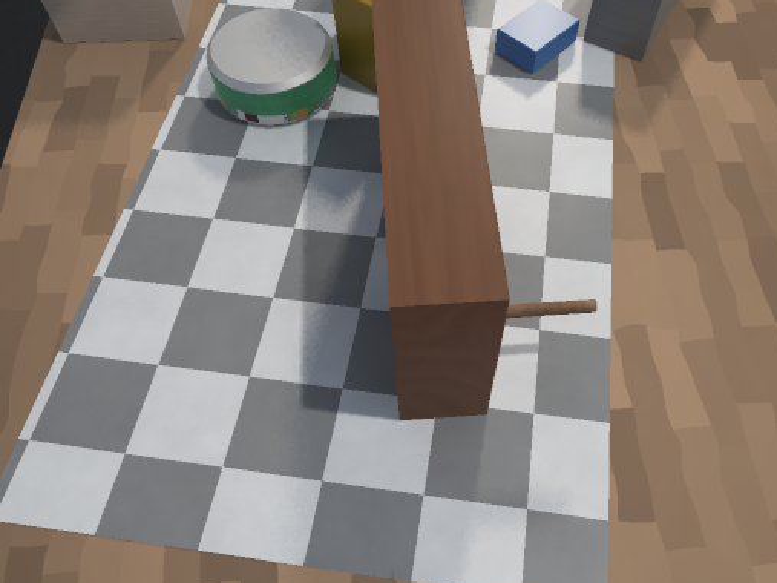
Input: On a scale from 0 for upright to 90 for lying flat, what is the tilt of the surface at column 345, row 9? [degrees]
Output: Roughly 0 deg
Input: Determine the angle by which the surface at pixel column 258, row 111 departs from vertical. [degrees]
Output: Roughly 0 deg
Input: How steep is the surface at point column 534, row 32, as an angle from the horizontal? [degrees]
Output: Roughly 0 deg
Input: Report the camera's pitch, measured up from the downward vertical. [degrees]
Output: Roughly 34 deg
